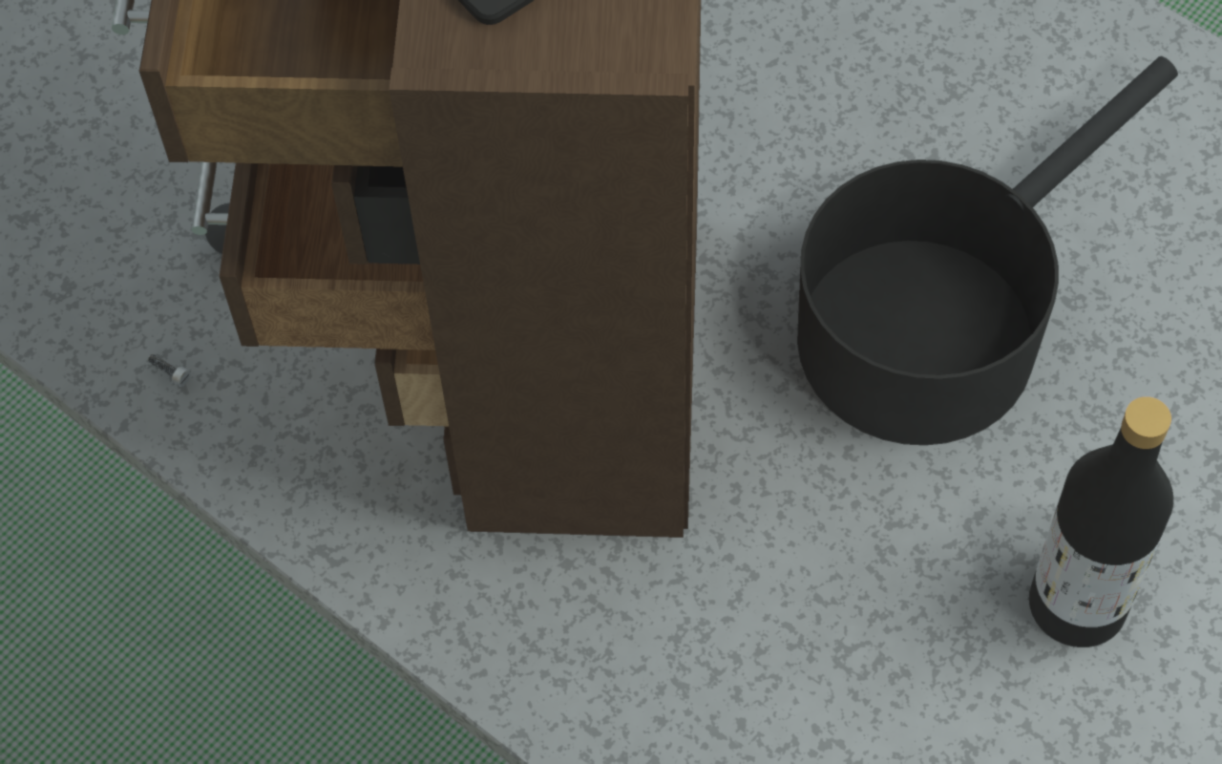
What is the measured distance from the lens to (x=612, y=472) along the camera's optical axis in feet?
5.692

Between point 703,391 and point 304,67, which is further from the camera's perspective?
point 703,391

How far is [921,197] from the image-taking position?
6.227 ft

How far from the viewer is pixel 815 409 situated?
1.882 meters

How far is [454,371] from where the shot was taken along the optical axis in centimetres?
161.1

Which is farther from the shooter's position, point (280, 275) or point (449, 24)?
point (280, 275)

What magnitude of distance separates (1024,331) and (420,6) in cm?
73.4

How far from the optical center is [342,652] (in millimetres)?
2595

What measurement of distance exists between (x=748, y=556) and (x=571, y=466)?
180mm

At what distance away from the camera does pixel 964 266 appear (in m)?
1.939

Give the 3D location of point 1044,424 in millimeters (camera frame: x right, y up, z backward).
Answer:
(348, -34, -1871)

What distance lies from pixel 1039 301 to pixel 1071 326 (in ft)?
0.195

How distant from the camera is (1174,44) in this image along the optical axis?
6.727ft

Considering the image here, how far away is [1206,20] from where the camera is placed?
9.817 feet

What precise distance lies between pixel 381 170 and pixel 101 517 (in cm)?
126.5

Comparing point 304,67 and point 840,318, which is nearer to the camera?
point 304,67

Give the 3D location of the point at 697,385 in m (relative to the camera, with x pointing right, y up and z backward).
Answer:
(0.070, -0.003, -1.895)

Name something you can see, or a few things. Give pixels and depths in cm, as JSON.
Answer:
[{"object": "pot", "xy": [937, 286], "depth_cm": 193.1}, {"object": "bolt", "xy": [176, 373], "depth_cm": 189.4}]
